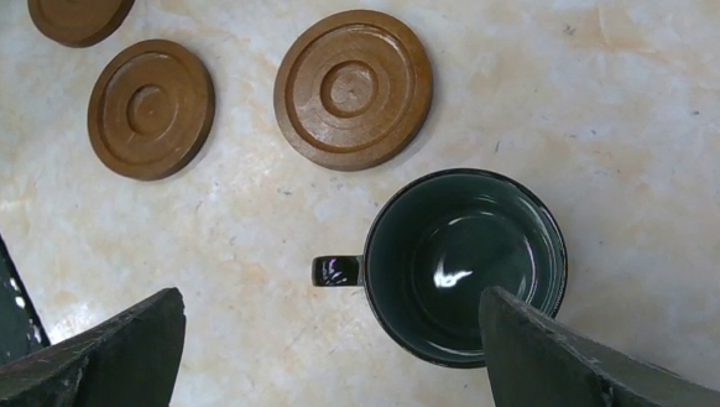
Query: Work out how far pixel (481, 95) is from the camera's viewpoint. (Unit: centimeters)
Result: 34.7 cm.
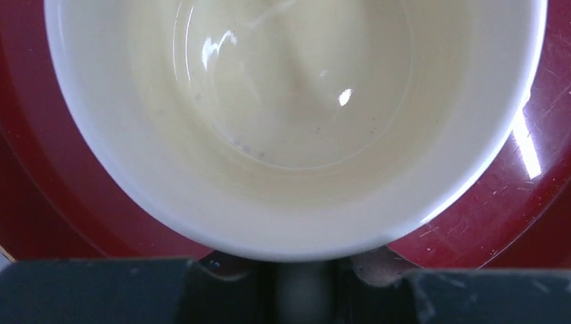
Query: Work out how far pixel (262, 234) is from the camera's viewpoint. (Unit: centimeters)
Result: 8.0 cm.
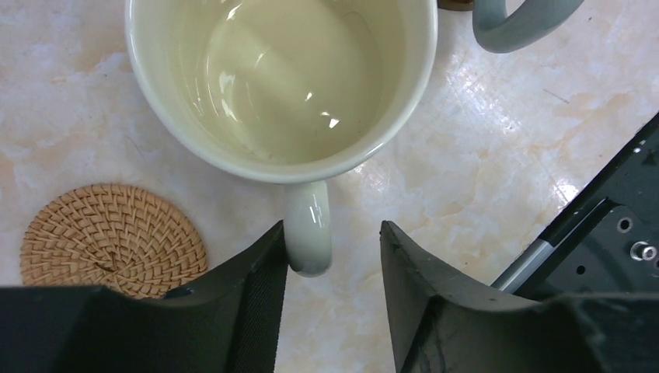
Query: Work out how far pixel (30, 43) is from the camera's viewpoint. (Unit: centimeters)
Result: 17.3 cm.
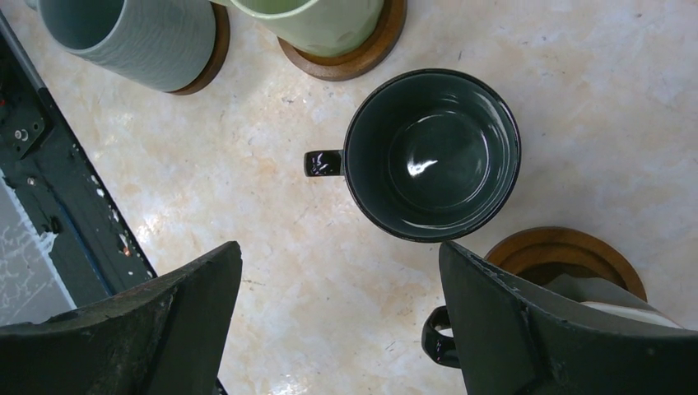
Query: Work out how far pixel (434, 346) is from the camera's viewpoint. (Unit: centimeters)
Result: 18.0 cm.
